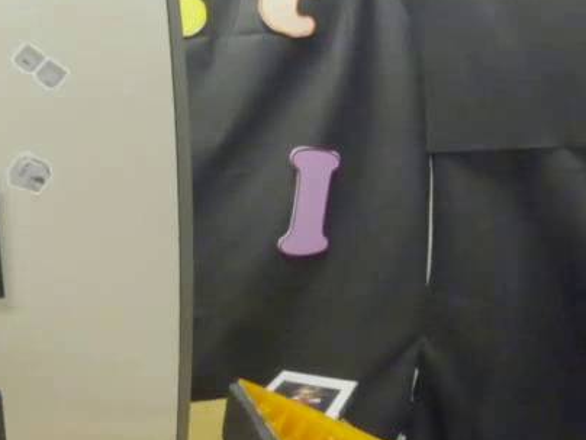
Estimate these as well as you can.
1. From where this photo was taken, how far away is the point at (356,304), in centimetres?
120.6 cm
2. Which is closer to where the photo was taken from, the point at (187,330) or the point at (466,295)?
the point at (187,330)
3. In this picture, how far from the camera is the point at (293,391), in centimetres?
86.7 cm
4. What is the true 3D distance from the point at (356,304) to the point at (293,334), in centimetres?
18.6 cm
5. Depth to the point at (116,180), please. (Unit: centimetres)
46.4 cm
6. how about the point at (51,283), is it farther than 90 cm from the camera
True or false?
false
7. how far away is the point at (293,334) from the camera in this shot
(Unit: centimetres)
117.1 cm
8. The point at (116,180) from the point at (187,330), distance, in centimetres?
22.5 cm
